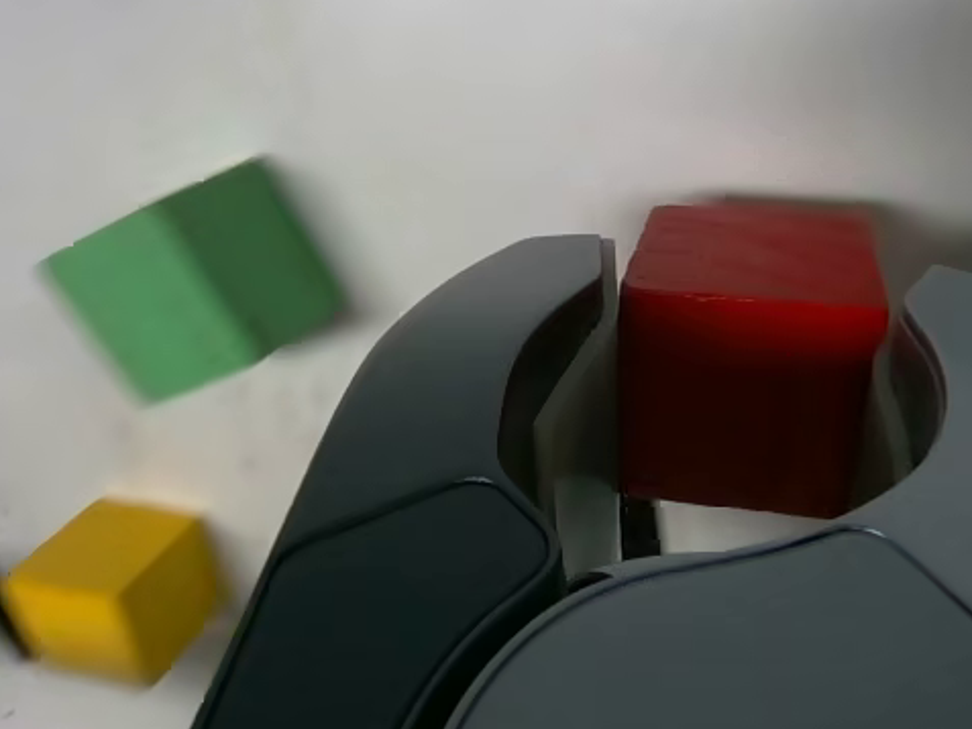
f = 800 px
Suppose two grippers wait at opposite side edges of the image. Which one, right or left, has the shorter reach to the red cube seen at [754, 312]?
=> right
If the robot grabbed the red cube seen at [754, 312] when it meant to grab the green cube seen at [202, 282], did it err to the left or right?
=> right
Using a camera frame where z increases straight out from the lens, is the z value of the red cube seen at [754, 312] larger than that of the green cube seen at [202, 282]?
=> no
